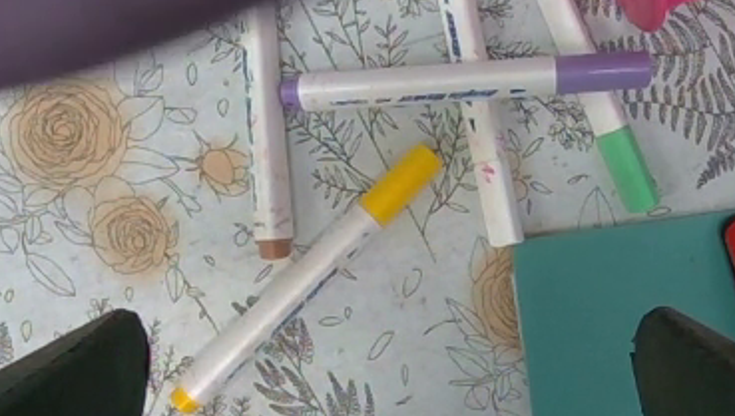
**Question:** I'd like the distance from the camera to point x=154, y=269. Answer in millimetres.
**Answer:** 300 millimetres

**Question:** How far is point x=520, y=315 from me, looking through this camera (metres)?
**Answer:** 0.304 metres

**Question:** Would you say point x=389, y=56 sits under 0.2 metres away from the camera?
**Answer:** no

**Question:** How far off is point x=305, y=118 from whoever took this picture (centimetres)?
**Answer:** 30.3 centimetres

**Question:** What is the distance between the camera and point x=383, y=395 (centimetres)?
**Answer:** 30.4 centimetres

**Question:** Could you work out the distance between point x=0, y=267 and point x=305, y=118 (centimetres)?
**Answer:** 11.6 centimetres

